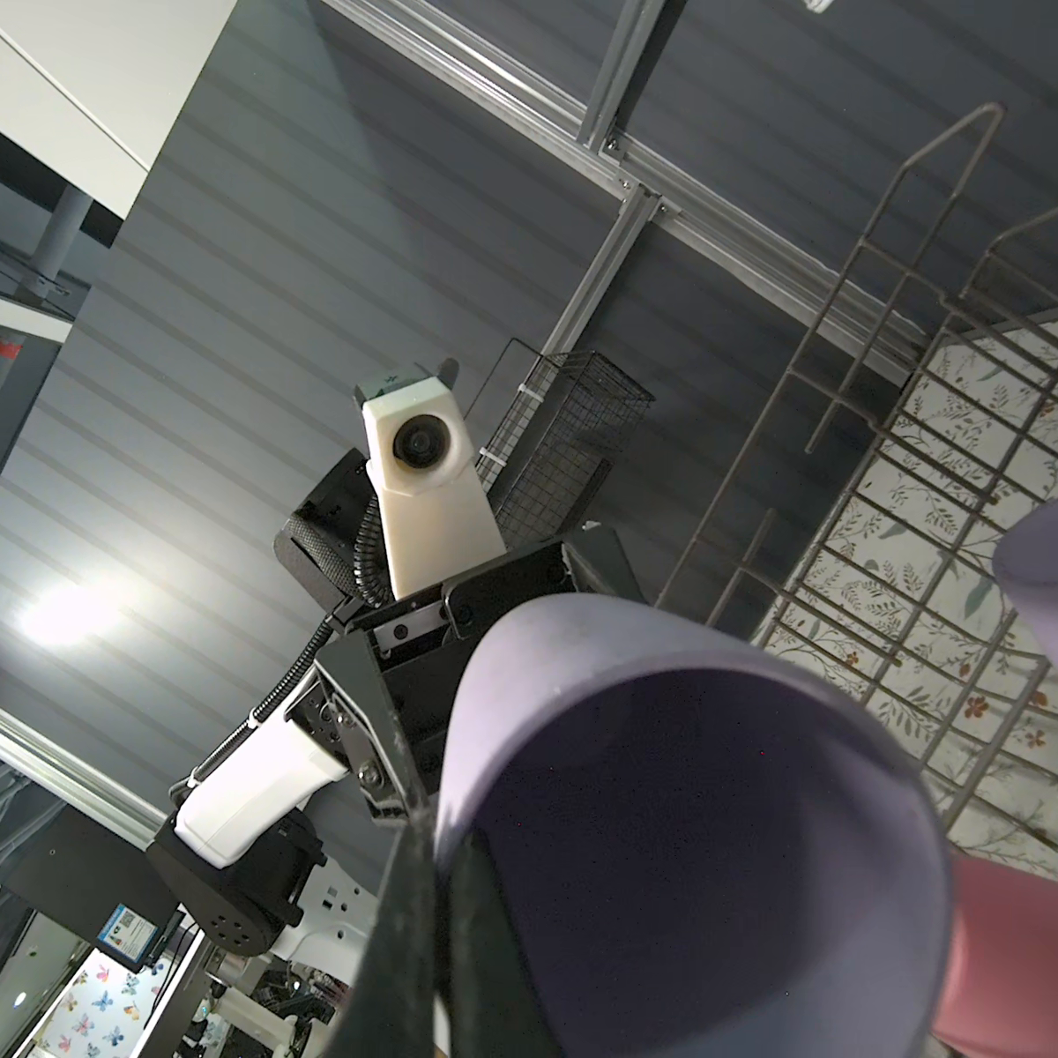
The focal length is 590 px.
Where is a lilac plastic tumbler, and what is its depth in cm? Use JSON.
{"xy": [802, 912], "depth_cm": 10.6}
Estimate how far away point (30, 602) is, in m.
0.810
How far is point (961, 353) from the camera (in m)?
0.628
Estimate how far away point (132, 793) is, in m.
0.829
